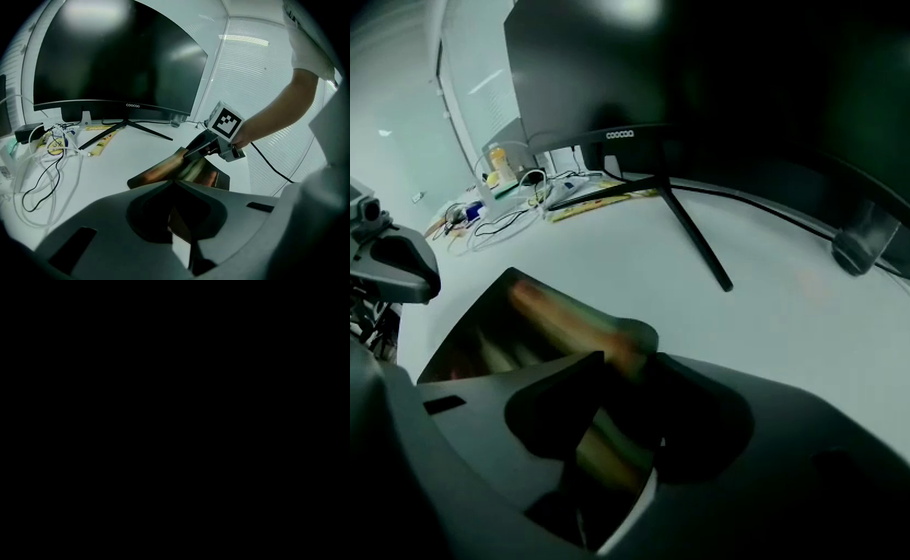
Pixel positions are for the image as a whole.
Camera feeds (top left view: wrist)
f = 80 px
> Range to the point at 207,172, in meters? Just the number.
0.227
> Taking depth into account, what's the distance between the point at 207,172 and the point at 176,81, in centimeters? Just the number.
34.7
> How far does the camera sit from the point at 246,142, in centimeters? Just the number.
18.5
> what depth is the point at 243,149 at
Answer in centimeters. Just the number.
61.7
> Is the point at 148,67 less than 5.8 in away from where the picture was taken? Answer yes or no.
No
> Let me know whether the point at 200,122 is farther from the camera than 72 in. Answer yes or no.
No
